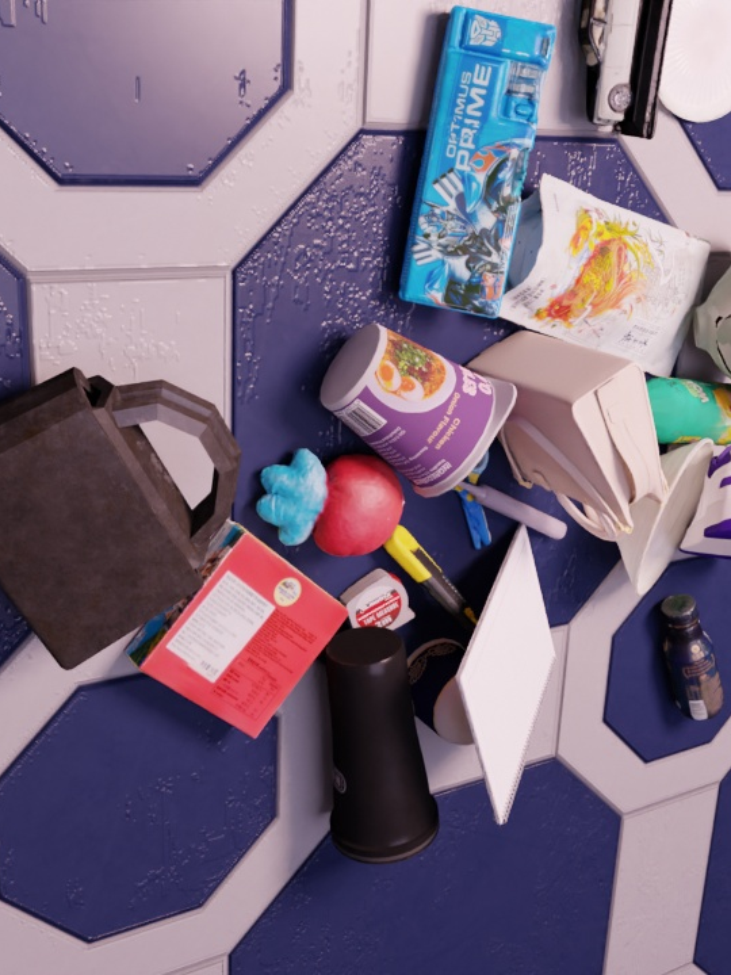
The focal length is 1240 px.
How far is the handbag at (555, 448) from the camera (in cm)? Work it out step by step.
Edges: (527, 330), (618, 542)
Real span across the view: about 21.1 cm
Span in pixels = sqrt((618 - 527)^2 + (542 - 330)^2) = 231 px
Distance = focal length * real span / span in pixels = 1240 * 21.1 / 231 = 113.3 cm
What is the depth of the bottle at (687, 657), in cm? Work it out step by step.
Edges: (674, 594), (704, 720)
Real span across the view: about 14.8 cm
Span in pixels = sqrt((704 - 674)^2 + (720 - 594)^2) = 130 px
Distance = focal length * real span / span in pixels = 1240 * 14.8 / 130 = 141.2 cm
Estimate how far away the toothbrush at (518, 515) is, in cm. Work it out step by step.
Edges: (460, 484), (566, 534)
Real span across the view: about 11.4 cm
Span in pixels = sqrt((566 - 460)^2 + (534 - 484)^2) = 117 px
Distance = focal length * real span / span in pixels = 1240 * 11.4 / 117 = 120.8 cm
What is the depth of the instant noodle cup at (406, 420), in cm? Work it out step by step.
Edges: (332, 359), (487, 451)
Real span across the view: about 15.4 cm
Span in pixels = sqrt((487 - 332)^2 + (451 - 359)^2) = 180 px
Distance = focal length * real span / span in pixels = 1240 * 15.4 / 180 = 106.1 cm
